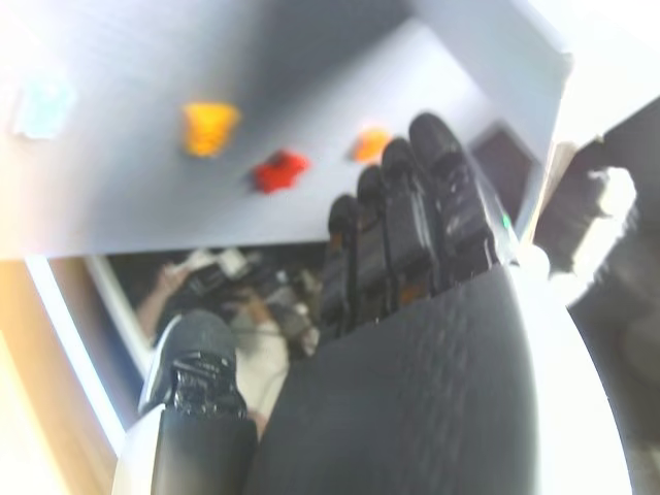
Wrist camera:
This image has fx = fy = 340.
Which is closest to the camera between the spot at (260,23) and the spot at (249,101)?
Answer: the spot at (260,23)
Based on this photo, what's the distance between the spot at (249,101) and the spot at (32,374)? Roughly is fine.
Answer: roughly 440 millimeters
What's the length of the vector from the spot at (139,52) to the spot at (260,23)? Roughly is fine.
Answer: roughly 73 millimeters
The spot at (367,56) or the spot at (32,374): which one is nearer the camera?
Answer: the spot at (367,56)
